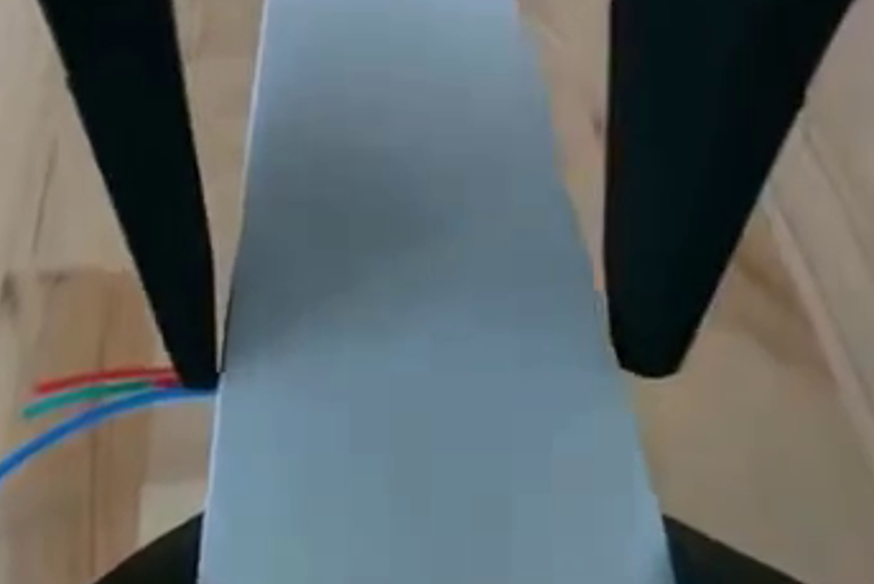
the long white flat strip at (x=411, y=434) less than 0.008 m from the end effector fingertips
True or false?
false
